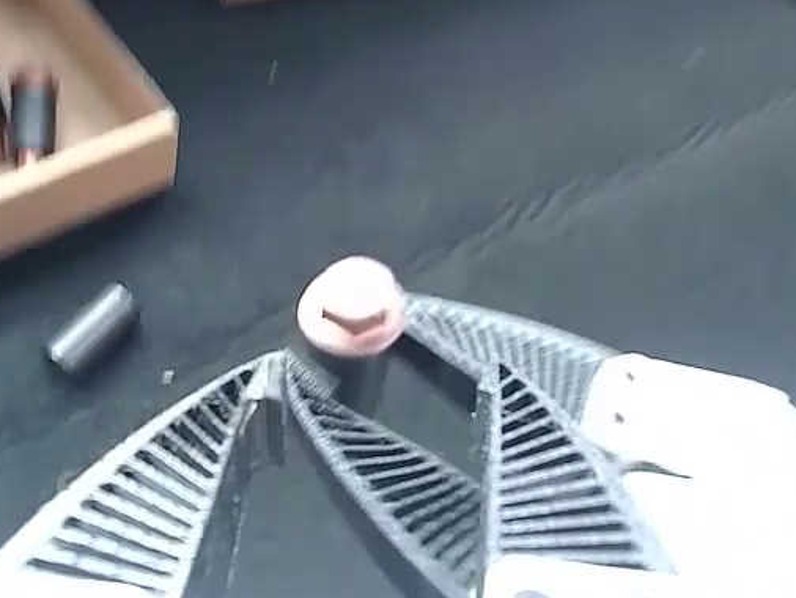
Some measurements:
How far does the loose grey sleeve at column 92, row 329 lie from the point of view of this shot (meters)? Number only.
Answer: 0.26
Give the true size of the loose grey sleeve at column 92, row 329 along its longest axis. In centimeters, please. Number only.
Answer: 4
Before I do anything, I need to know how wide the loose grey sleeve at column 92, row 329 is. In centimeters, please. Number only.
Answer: 2
